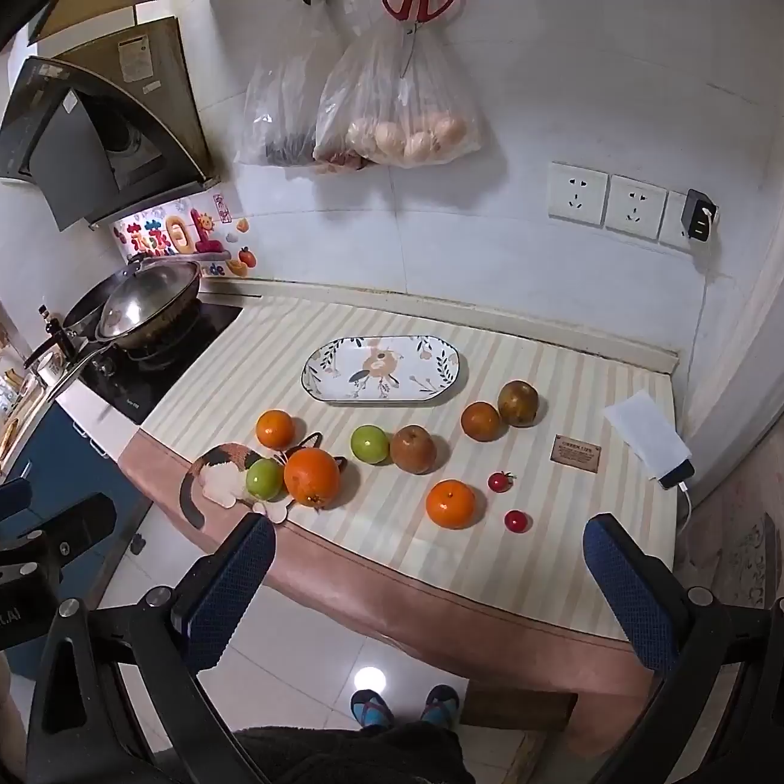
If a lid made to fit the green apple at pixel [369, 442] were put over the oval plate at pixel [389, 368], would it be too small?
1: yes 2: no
1
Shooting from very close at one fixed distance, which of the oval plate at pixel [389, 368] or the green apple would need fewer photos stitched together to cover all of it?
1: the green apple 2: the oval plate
1
